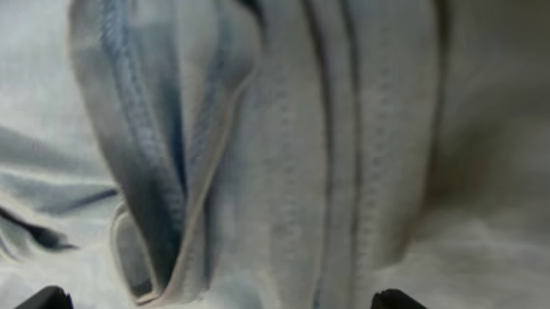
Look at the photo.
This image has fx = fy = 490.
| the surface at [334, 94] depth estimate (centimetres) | 10.6 |
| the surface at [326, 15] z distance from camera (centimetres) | 9.8 |
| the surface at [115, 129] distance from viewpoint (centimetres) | 12.0 |
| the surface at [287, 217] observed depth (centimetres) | 12.2 |
